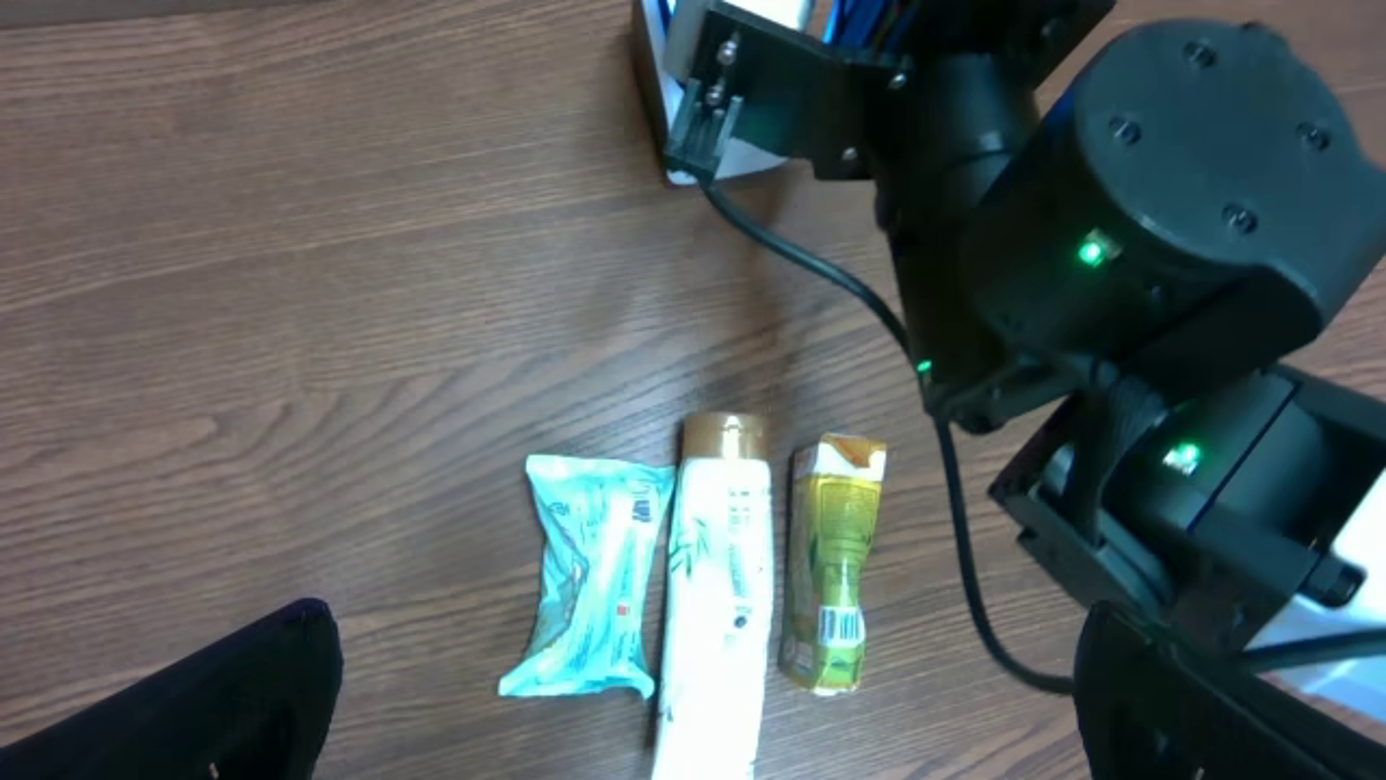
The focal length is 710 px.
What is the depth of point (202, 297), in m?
0.401
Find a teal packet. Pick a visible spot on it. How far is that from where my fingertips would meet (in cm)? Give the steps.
Where the fingertips would meet: at (689, 641), depth ≈ 9.5 cm
Teal packet: at (598, 497), depth ≈ 38.4 cm
Forward = object depth − fingertip depth = 38.4 − 9.5 = 28.9 cm
Right of the fingertips ≈ -5.3 cm
Down from the fingertips ≈ 2.3 cm
Straight-line distance = √(forward² + right² + down²) = √(28.9² + (-5.3)² + 2.3²) = 29.5 cm
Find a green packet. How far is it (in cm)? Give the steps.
Position in the image: (839, 466)
Edges: (814, 691), (842, 437)
Size in pixels = √((842 − 814)² + (691 − 437)²) = 256 px
Physical size ≈ 13.1 cm
Depth = focal length × physical size ÷ size in pixels = 710 × 13.1 ÷ 256 = 36.3 cm
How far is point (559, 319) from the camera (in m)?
0.429
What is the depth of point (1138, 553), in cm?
19.7
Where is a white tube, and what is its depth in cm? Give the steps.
Position in the image: (720, 586)
Edges: (668, 594), (772, 601)
Size in pixels = √((772 − 668)² + (601 − 594)²) = 104 px
Physical size ≈ 5.5 cm
Depth = focal length × physical size ÷ size in pixels = 710 × 5.5 ÷ 104 = 37.5 cm
